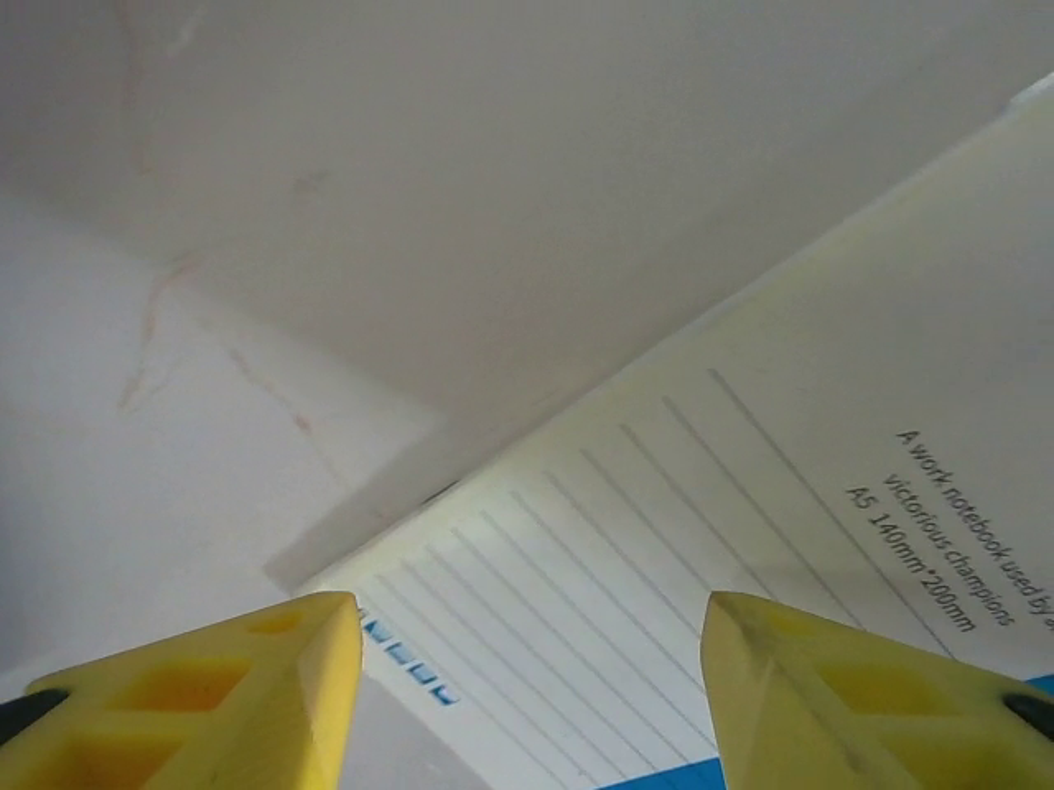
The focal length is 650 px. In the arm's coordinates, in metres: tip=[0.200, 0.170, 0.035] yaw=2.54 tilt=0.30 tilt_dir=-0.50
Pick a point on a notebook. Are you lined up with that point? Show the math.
Notebook: pixel (741, 527)
Going straight down, the gripper lands at: (569, 535)
Error right in the image ≈ 0.027 m
Error up in the image ≈ 0.009 m
Image right, in the arm's axes = (cos(yaw), sin(yaw)) = (cos(2.54), sin(2.54)) = (-0.824, 0.566)
Image up, in the arm's axes = (-sin(yaw), cos(yaw)) = (-0.566, -0.824)
Move = error right × image right + error up × image up = 0.027 × (-0.824, 0.566) + 0.009 × (-0.566, -0.824) = (-0.027, 0.008) m
Target = tip + move = (0.200, 0.170) + (-0.027, 0.008) = (0.173, 0.178) m
Distance to move = √((-0.027)² + 0.008²) = 0.028 m
Lined up (within 0.02 m)? 0.028 ≥ 0.02, so no
